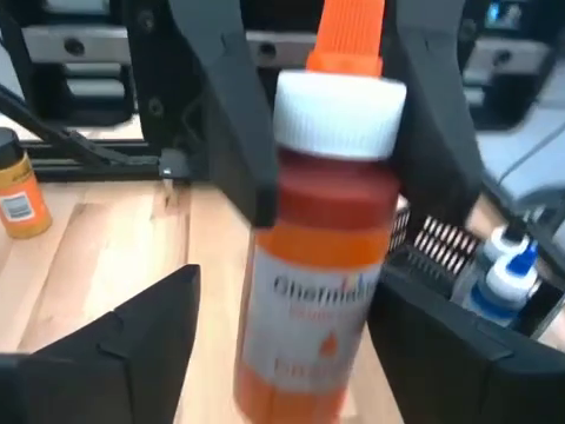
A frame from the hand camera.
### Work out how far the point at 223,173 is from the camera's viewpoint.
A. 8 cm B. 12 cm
A. 8 cm

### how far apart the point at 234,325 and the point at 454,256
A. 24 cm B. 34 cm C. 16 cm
A. 24 cm

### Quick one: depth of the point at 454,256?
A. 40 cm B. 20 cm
A. 40 cm

